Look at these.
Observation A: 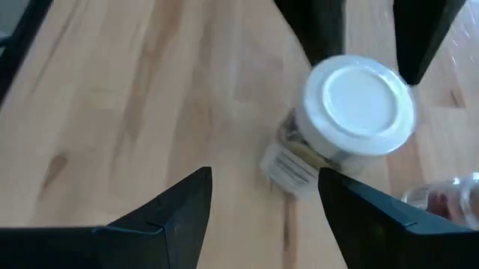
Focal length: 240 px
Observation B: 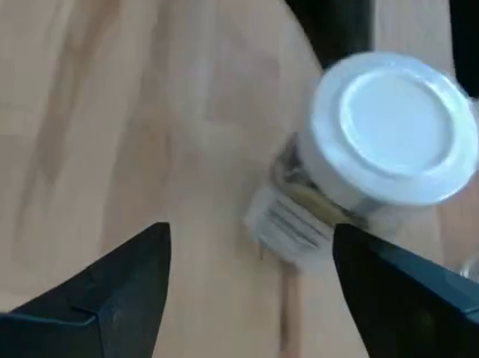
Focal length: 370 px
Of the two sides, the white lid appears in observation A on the right.
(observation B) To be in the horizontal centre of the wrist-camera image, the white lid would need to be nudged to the left.
